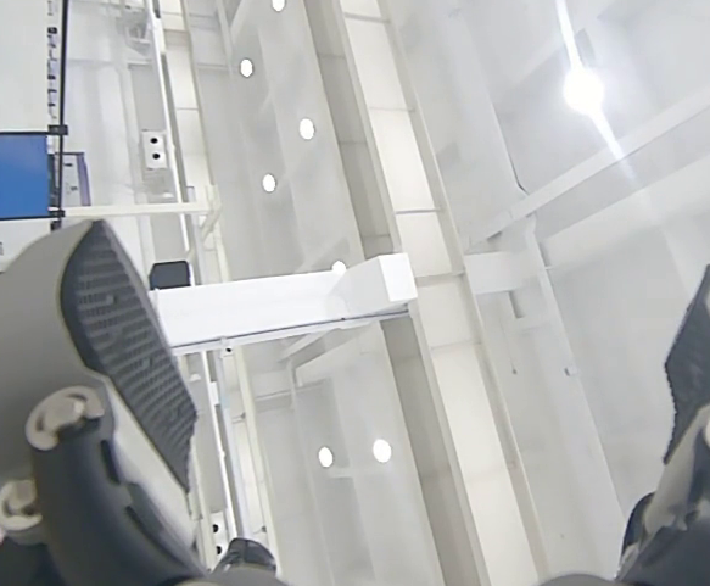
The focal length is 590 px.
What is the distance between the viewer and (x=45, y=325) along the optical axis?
0.087 metres

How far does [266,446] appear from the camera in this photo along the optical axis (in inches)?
270.60

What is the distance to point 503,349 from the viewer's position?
4944 mm

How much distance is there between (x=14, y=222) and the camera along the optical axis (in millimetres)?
4694

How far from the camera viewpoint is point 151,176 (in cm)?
663.1

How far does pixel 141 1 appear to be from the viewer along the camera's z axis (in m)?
6.446

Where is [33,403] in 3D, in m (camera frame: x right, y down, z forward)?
(-0.045, 0.015, 0.086)

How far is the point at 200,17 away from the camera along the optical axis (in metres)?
6.743

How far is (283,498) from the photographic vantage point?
22.001 feet

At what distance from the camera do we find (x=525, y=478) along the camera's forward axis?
480.8cm
